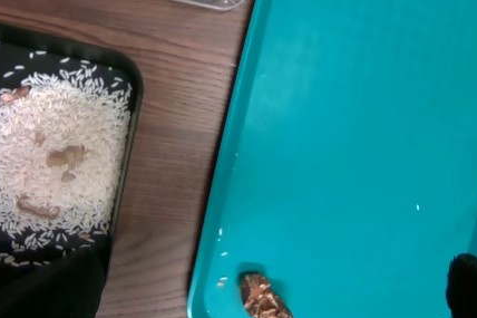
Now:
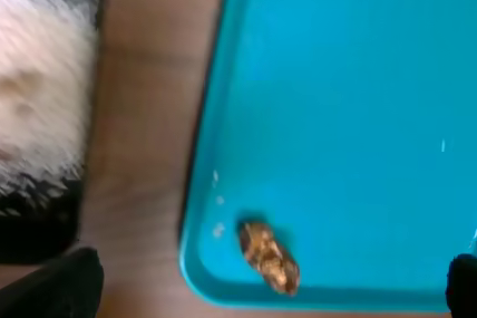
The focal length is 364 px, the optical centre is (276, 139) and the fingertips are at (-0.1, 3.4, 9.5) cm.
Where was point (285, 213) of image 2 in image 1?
[281, 267]
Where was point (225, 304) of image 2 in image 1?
out of view
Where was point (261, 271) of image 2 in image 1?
out of view
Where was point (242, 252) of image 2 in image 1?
[242, 302]
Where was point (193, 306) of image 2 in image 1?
out of view
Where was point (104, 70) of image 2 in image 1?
[133, 142]
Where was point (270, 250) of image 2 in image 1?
[267, 299]
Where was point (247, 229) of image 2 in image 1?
[247, 279]
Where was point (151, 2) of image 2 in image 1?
[173, 89]
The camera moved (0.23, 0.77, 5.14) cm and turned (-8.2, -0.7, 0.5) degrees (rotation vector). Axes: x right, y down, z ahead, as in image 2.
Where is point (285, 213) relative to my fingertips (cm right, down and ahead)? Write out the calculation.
In image 1: (281, 267)
Lens distortion: small
With the camera's turn undone = (281, 267) rotated by (8.2, 0.7, -0.5) degrees = (286, 211)
Disparity in y = 211 - 213 = -2 px, too small to triangulate
Estimated depth ≈ 29.4 cm
Right of the camera = (x - centre x) * depth / focal length = (285 - 276) * 29.4 / 364 = 0.7 cm
Down from the camera = (y - centre y) * depth / focal length = (213 - 139) * 29.4 / 364 = 6.0 cm
From the fingertips = (right, down, depth) - fingertips = (0.7, 6.0, 29.4) - (-0.1, 3.4, 9.5) = (0.8, 2.6, 19.9) cm
Would closing now pinch that exact spot? no
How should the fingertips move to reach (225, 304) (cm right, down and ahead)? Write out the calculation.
In image 1: out of view, so can't triangulate
Estimated depth ≈ 28.2 cm
Right of the camera = (x - centre x) * depth / focal length = (225 - 276) * 28.2 / 364 = -4.0 cm
Down from the camera = (y - centre y) * depth / focal length = (304 - 139) * 28.2 / 364 = 12.8 cm
From the fingertips = (right, down, depth) - fingertips = (-4.0, 12.8, 28.2) - (-0.1, 3.4, 9.5) = (-3.9, 9.4, 18.7) cm
Would closing now pinch that exact spot? no
